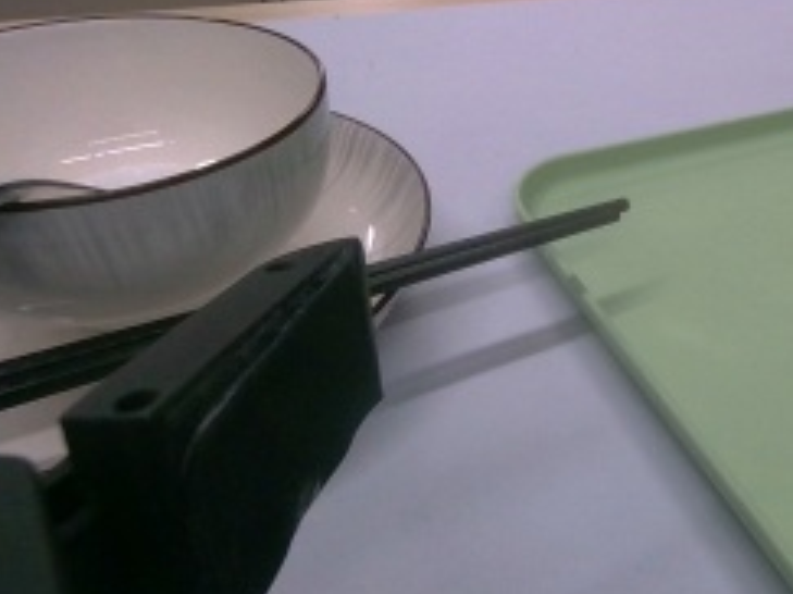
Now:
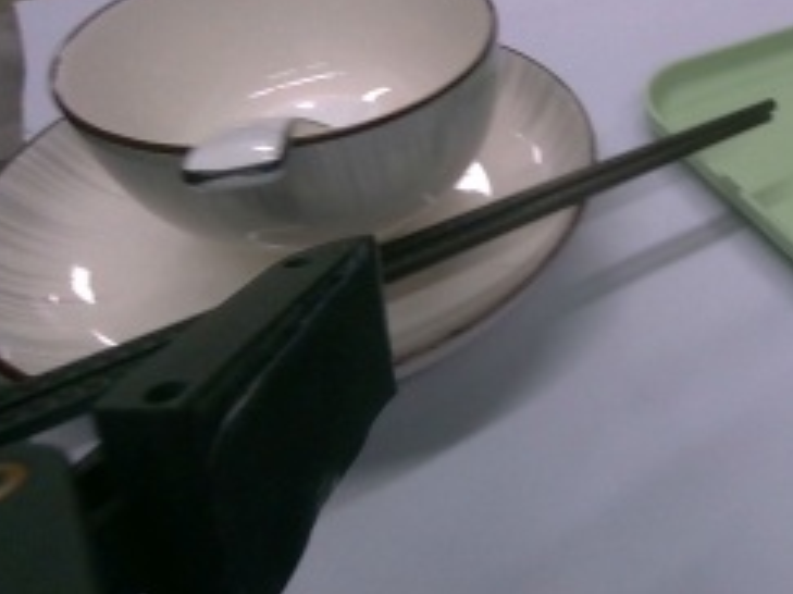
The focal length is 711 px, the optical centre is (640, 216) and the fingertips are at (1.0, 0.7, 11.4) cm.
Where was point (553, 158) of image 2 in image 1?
[389, 244]
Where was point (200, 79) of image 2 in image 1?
[8, 138]
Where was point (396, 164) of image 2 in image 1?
[163, 237]
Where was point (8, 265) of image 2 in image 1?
out of view
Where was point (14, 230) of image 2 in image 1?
out of view
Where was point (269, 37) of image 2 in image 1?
[96, 100]
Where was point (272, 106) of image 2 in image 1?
[93, 172]
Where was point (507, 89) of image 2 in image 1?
[353, 169]
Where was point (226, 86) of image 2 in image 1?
[43, 148]
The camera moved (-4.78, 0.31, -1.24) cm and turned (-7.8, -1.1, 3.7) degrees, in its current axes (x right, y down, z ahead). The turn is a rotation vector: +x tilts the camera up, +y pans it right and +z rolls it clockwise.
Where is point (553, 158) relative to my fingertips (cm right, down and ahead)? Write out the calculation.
In image 1: (389, 244)
Lens distortion: small
Corrected for the turn = (389, 244) rotated by (7.8, 1.1, -3.7) degrees = (403, 163)
Disparity in x = 403 - 553 = -150 px
Pixels from centre = 403 - 640 = -237 px
Depth = (focal length * move right - pixels from centre * move ahead) / disparity = (711 * (-4.78) - (-237) * (-1.24)) / (-150) = (-3398.58 - 293.88) / (-150) = -3692.46 / (-150) = 24.6 cm
Right of the camera = (x - centre x) * depth / focal length = (553 - 640) * 24.6 / 711 = -3.0 cm
Down from the camera = (y - centre y) * depth / focal length = (158 - 216) * 24.6 / 711 = -2.0 cm
From the fingertips = (right, down, depth) - fingertips = (-3.0, -2.0, 24.6) - (1.0, 0.7, 11.4) = (-4.0, -2.7, 13.2) cm
If I closed now, would that point be between the fingertips? no
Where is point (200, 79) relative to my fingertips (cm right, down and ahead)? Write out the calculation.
In image 1: (8, 138)
Lens distortion: small
Corrected for the turn = (8, 138) rotated by (7.8, 1.1, -3.7) degrees = (13, 81)
Disparity in x = 13 - 200 = -187 px
Pixels from centre = 13 - 640 = -627 px
Depth = (focal length * move right - pixels from centre * move ahead) / disparity = (711 * (-4.78) - (-627) * (-1.24)) / (-187) = (-3398.58 - 777.48) / (-187) = -4176.06 / (-187) = 22.3 cm
Right of the camera = (x - centre x) * depth / focal length = (200 - 640) * 22.3 / 711 = -13.8 cm
Down from the camera = (y - centre y) * depth / focal length = (79 - 216) * 22.3 / 711 = -4.3 cm
From the fingertips = (right, down, depth) - fingertips = (-13.8, -4.3, 22.3) - (1.0, 0.7, 11.4) = (-14.8, -5.0, 10.9) cm
If I closed now, would that point be between the fingertips? no
